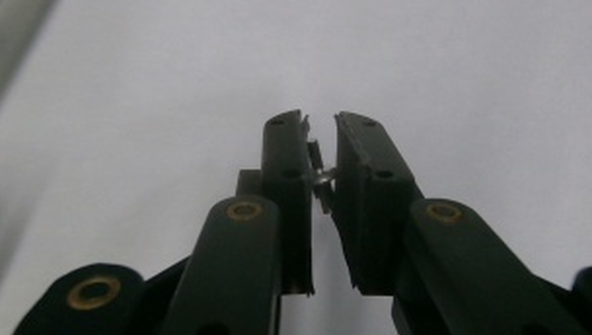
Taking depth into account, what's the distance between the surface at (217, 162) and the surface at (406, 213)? approx. 65 mm
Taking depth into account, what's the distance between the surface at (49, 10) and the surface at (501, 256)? approx. 139 mm
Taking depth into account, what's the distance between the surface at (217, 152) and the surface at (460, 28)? approx. 94 mm
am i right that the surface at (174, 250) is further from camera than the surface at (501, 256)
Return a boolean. true
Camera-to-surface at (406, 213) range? approx. 86 mm
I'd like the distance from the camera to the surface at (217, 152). approx. 130 mm
